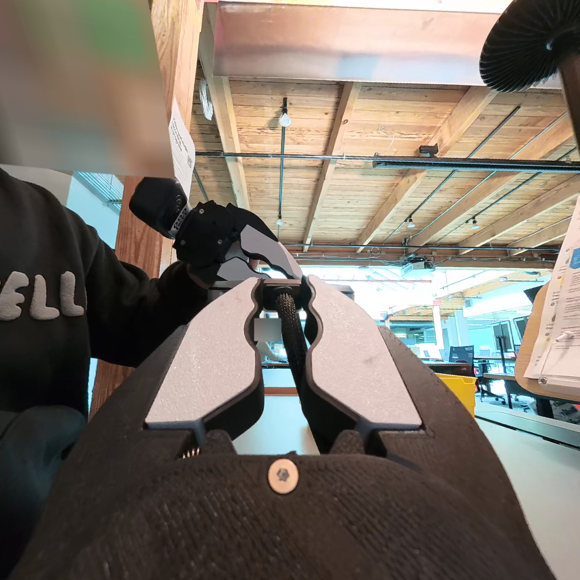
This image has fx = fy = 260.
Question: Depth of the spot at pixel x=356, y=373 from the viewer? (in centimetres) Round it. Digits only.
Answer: 8

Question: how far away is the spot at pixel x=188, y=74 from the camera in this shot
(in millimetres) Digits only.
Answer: 1288

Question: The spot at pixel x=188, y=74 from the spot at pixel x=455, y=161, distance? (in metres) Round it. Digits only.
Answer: 3.01

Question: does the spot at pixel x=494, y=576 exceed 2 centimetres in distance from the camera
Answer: Yep

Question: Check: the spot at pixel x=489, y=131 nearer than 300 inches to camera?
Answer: Yep

